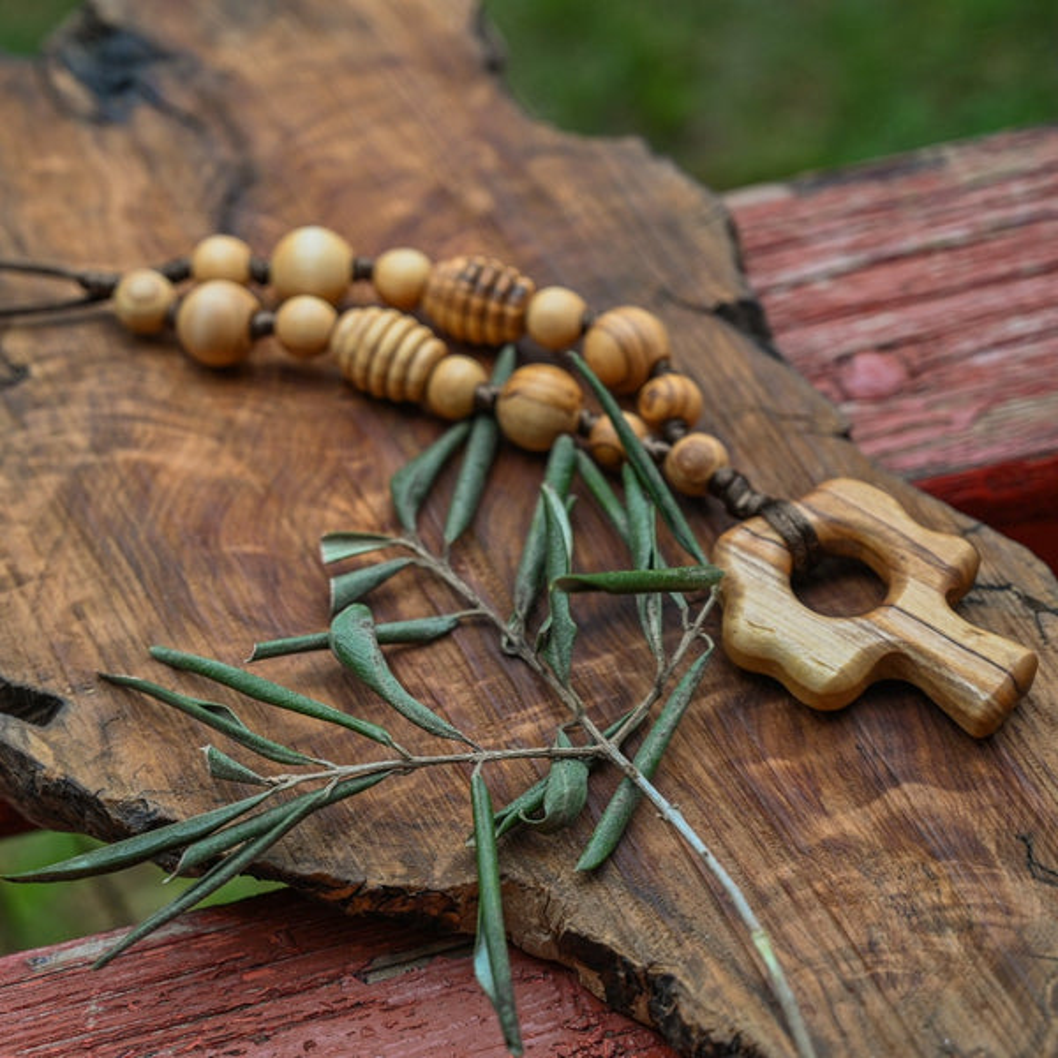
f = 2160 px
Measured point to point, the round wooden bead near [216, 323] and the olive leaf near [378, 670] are 9.1 centimeters apart.
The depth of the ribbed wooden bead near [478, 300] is 37.5 centimeters.
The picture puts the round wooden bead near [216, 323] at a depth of 37.8 centimeters.
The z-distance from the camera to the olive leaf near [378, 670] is 31.4 centimeters.
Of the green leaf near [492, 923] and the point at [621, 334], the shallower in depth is the green leaf near [492, 923].
